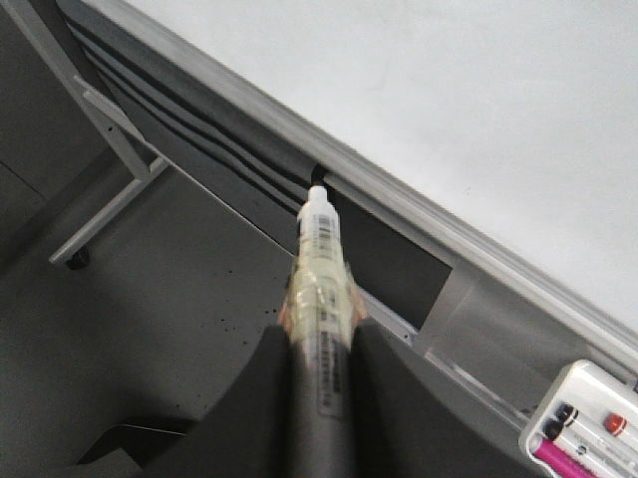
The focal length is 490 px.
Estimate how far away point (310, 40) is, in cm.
28.5
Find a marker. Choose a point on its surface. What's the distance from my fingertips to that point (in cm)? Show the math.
Where the fingertips would meet: pixel (326, 361), depth ≈ 11.7 cm
Marker: pixel (321, 250), depth ≈ 14.1 cm
Forward = object depth − fingertip depth = 14.1 − 11.7 = 2.4 cm
Right of the fingertips ≈ -0.1 cm
Down from the fingertips ≈ -2.5 cm
Distance = √(forward² + right² + down²) = √(2.4² + (-0.1)² + (-2.5)²) = 3.5 cm
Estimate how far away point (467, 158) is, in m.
0.26
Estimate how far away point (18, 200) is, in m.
1.08
